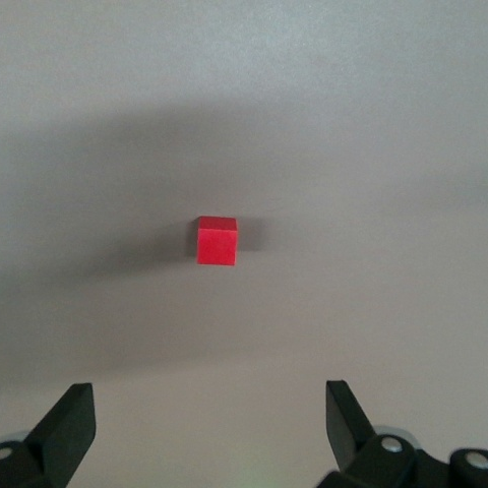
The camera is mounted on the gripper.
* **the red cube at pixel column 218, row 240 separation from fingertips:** 19.7 centimetres.
